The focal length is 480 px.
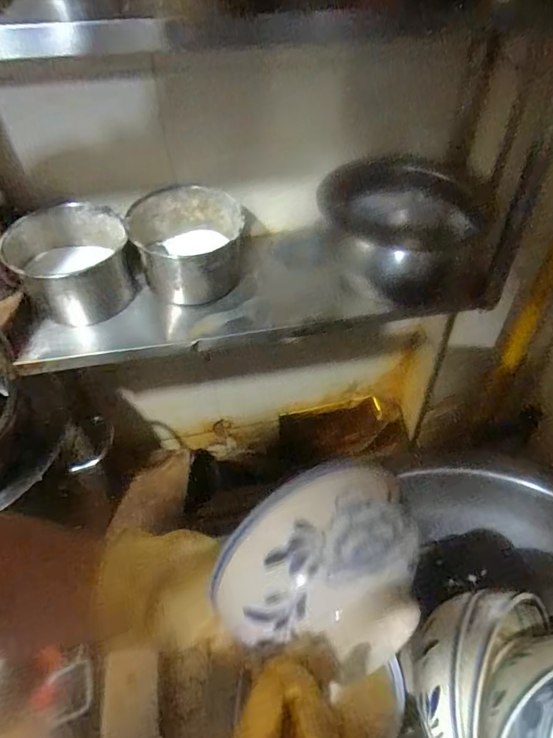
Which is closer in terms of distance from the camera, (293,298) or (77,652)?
(293,298)

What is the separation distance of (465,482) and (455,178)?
1.640 feet

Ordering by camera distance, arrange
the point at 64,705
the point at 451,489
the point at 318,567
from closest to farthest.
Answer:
the point at 318,567, the point at 451,489, the point at 64,705

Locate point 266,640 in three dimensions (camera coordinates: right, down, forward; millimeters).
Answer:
(-6, 189, 357)

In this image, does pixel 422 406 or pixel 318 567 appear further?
pixel 422 406

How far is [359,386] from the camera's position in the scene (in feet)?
4.24

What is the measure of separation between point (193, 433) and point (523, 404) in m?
0.84

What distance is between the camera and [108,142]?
76.5 centimetres

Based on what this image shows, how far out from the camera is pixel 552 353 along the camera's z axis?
102.5cm

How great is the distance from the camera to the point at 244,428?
1.36 metres

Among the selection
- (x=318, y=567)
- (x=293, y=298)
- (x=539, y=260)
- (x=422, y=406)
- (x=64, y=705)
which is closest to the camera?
(x=318, y=567)

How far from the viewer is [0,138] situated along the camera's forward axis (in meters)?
0.72

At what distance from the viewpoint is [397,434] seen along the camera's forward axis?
132.3 centimetres

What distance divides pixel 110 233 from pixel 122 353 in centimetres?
21.6

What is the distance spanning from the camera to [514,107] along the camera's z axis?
0.68 metres

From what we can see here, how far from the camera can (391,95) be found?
689 millimetres

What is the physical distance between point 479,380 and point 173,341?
764mm

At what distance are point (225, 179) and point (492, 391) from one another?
2.590ft

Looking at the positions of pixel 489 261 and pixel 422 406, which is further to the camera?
pixel 422 406

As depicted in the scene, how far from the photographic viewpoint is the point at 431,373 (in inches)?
47.65

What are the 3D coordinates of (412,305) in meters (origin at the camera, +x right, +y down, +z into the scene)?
(0.214, -0.102, 0.741)

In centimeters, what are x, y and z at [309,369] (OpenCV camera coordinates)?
(8.7, -0.1, 122.3)

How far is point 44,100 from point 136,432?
806 millimetres
